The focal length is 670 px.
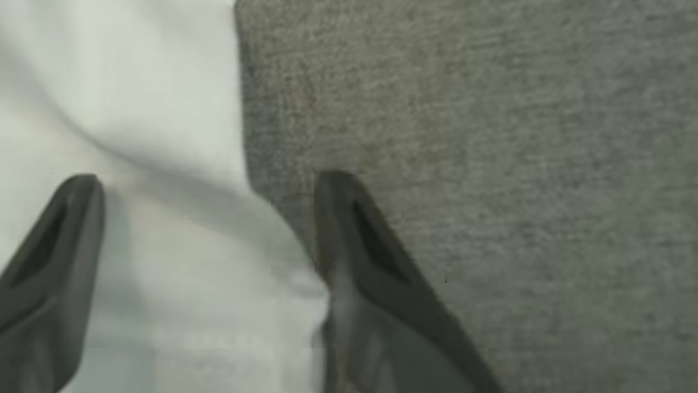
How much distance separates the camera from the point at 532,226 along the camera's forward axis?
97mm

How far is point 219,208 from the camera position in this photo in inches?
3.94

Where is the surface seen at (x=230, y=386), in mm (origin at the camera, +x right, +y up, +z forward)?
(-17, -28, 100)

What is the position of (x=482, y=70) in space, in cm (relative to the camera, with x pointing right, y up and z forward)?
(1.8, 1.8, 9.9)

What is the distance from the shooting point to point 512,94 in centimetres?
9.8

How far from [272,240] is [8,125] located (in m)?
0.05

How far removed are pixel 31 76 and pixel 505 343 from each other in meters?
0.08

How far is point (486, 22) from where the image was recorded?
0.10 m

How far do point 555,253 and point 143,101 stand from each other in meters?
0.06

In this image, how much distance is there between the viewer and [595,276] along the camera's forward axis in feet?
0.31

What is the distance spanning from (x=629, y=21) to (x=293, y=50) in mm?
45

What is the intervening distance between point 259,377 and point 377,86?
0.04 m

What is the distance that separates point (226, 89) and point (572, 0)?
0.05m

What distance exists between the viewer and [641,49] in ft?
0.32

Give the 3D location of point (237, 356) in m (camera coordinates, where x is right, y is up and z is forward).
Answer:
(-0.016, -0.023, 0.099)

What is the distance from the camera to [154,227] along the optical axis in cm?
10.1

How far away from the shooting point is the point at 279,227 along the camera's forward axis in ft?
0.33

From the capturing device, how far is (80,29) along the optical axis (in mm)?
95
